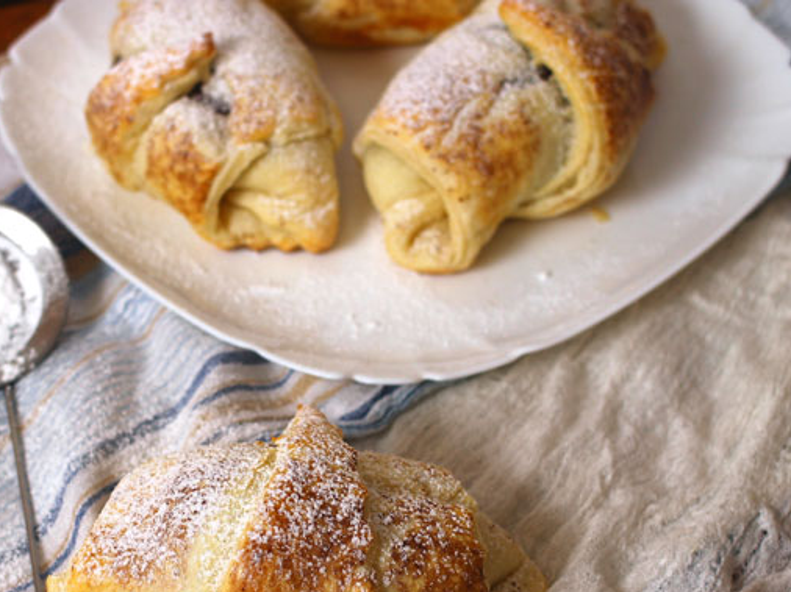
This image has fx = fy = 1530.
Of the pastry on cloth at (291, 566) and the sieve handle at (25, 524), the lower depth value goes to the pastry on cloth.
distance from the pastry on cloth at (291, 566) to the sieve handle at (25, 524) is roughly 101 mm
